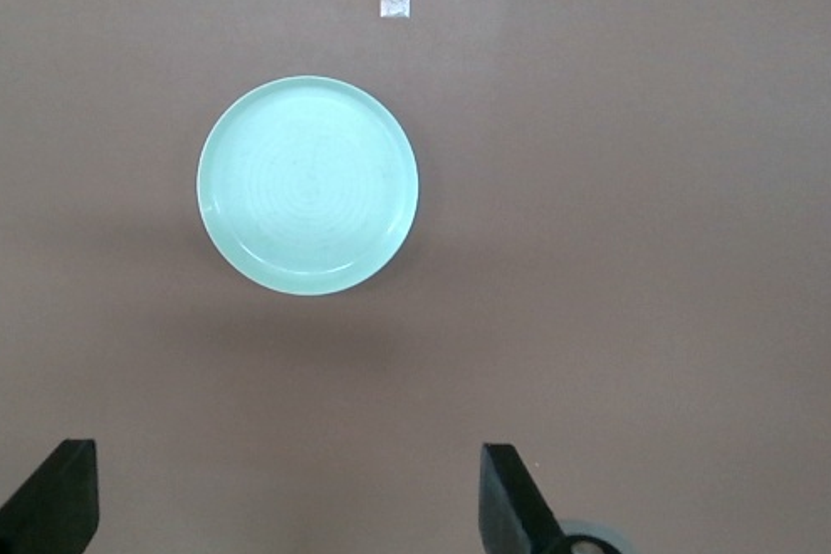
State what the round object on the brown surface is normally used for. It is a plate, normally used for serving or holding food.
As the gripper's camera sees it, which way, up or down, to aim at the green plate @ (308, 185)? In the picture, up.
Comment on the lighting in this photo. The lighting is fairly even, with soft shadows on the surface and a few bright highlights.
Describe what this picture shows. A round mint-green plate sits on a plain brownish surface, with two dark gripper fingers visible at the bottom edge and a small silvery patch at the top.
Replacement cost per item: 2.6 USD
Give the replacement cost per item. 2.6 USD
